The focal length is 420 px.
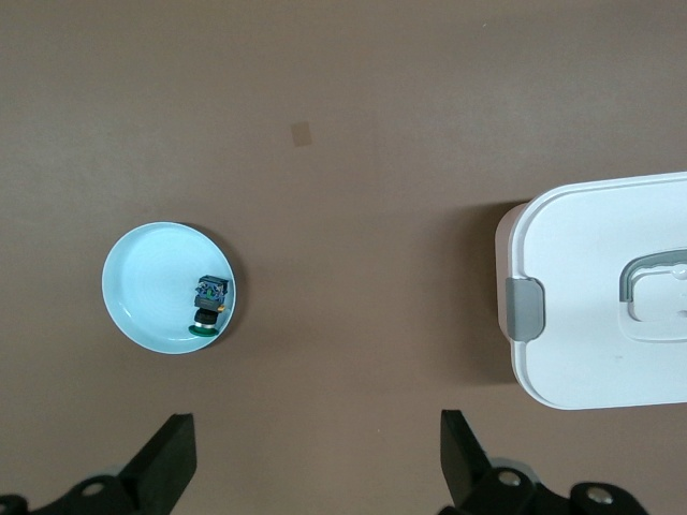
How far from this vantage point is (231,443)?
62.4cm

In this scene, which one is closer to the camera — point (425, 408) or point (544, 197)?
point (544, 197)

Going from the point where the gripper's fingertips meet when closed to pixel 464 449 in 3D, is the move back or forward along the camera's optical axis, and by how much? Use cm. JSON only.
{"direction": "back", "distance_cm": 4.4}

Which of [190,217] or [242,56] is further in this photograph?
[190,217]

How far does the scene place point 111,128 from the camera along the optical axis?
55.0 cm

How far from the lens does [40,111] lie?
550 millimetres

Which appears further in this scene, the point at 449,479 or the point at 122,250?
the point at 122,250

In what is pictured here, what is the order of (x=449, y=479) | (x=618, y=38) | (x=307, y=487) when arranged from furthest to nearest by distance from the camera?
(x=307, y=487) → (x=618, y=38) → (x=449, y=479)

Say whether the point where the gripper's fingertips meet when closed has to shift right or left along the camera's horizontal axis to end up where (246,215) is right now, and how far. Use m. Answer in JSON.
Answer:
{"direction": "left", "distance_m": 0.126}

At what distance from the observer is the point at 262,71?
53.0 cm

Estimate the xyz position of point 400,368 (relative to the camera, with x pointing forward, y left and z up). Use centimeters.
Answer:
(59.3, -7.7, -15.2)

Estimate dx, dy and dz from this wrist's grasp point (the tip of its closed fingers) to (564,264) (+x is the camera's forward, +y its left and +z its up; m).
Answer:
(0.241, -0.223, 0.060)

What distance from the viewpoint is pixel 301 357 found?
596mm

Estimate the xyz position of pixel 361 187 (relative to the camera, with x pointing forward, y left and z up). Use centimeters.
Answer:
(55.1, -1.9, 9.9)

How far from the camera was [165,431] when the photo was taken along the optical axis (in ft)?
0.44

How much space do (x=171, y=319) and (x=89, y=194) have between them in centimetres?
20.4

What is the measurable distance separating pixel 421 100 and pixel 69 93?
1.517 ft

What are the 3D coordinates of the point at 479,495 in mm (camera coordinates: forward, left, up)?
(98, -31, -55)

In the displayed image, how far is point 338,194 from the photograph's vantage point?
0.55 meters

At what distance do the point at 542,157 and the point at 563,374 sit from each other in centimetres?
27.7

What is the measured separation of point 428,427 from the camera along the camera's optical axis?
1.991 ft

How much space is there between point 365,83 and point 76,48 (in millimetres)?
377

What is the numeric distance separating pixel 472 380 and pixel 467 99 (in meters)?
0.38

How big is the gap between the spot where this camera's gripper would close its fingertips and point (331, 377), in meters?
0.45

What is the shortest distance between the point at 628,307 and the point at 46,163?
72.9 centimetres

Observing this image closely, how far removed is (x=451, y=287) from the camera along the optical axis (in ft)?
1.87

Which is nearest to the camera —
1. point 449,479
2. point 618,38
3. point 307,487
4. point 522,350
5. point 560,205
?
point 449,479
